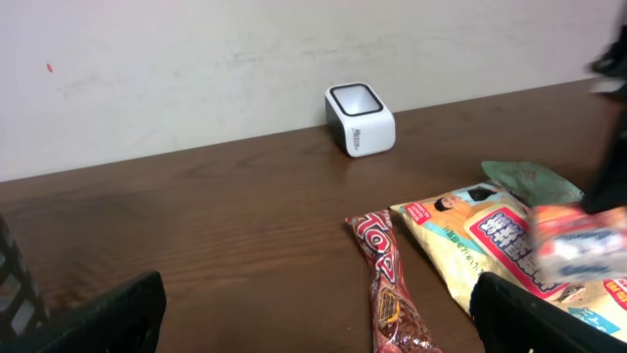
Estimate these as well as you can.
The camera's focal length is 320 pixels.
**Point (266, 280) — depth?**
about 316 mm

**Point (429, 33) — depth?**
about 629 mm

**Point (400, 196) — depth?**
about 423 mm

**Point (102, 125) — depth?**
about 540 mm

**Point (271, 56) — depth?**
about 566 mm

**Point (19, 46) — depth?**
about 461 mm

